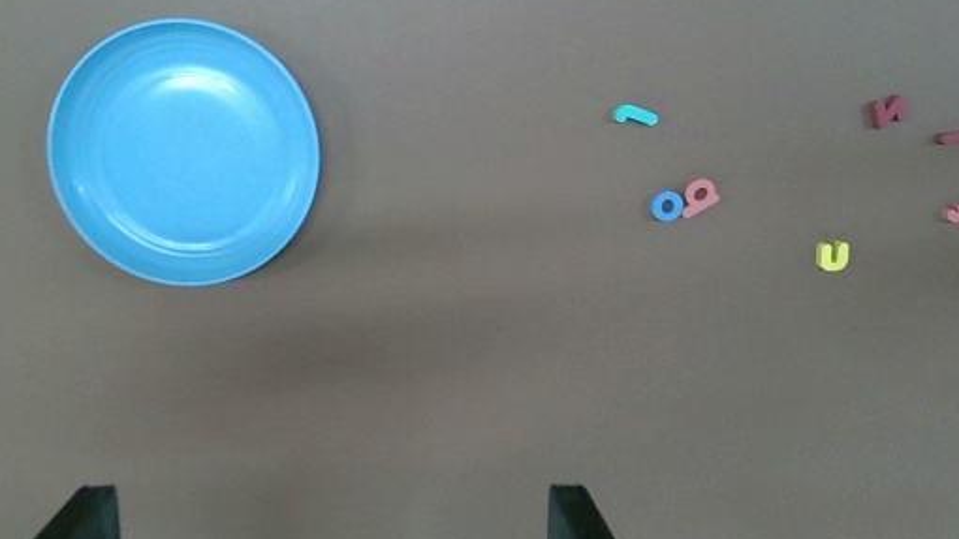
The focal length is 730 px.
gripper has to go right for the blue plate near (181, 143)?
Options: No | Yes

No

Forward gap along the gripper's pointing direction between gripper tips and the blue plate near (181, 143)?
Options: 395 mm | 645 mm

395 mm

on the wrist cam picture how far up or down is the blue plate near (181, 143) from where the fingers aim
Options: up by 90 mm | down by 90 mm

up by 90 mm

